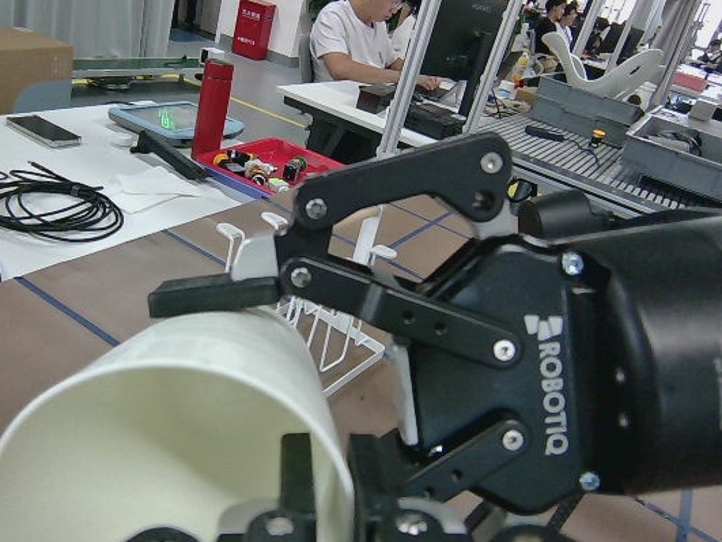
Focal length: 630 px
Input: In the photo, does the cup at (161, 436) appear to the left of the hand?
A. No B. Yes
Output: B
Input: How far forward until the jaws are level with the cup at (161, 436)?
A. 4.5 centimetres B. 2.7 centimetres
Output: A
